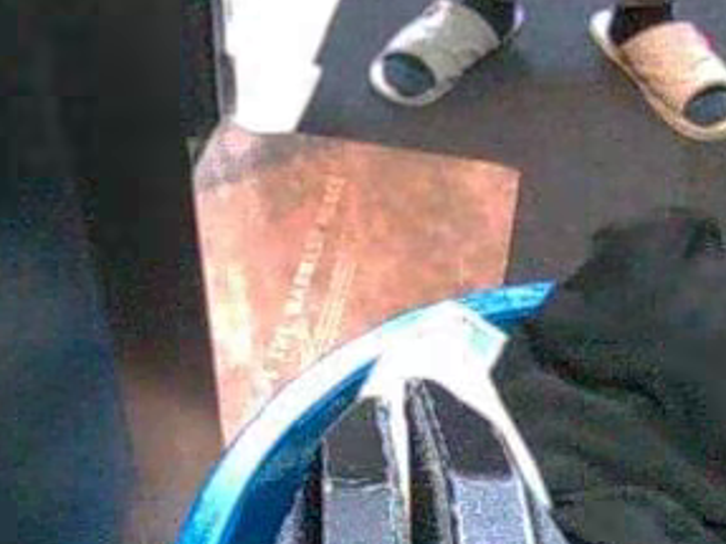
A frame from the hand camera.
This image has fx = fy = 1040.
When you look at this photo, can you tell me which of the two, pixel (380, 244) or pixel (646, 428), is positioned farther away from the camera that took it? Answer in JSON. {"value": "pixel (380, 244)"}
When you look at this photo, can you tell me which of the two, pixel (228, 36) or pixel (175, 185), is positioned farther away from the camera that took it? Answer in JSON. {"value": "pixel (228, 36)"}
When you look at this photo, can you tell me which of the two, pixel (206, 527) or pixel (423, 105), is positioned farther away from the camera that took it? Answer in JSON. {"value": "pixel (423, 105)"}
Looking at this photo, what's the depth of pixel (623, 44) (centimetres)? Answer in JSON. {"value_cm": 134.7}
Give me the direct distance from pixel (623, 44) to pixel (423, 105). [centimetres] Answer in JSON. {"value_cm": 27.1}
